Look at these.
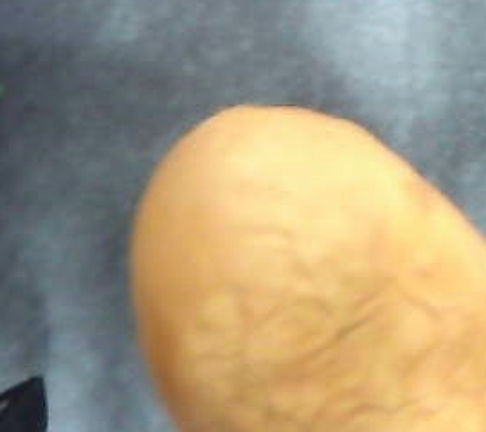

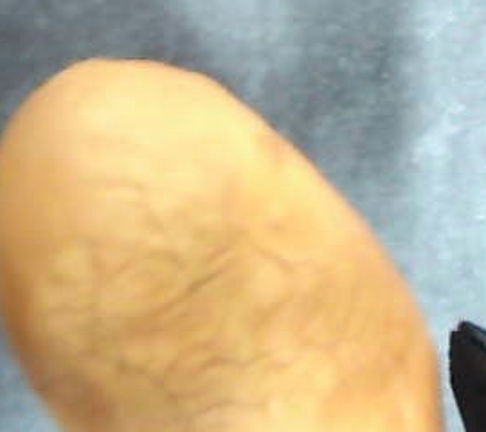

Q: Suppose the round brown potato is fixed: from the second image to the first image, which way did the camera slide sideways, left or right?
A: left
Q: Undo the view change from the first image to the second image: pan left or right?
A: left
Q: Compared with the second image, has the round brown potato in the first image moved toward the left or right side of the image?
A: right
